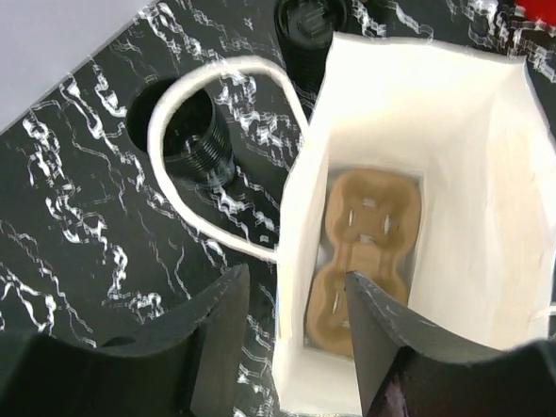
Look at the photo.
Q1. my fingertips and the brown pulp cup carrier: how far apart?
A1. 33.4 cm from the fingertips.

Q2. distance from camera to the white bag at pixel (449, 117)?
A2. About 27.1 cm from the camera.

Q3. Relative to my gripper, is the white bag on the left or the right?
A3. Right, I think.

